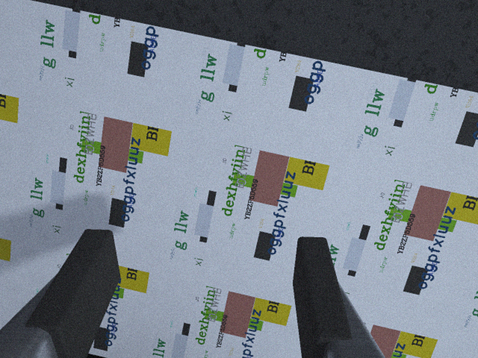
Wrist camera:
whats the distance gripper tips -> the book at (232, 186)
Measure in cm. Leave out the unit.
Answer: 5.8
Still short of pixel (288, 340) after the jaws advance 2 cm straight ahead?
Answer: Yep.
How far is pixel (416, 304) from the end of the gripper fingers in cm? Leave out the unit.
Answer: 10.7
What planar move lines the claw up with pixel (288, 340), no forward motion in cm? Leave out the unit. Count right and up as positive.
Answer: [3.0, -7.8]
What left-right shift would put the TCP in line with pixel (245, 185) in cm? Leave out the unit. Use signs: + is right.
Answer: 0.9
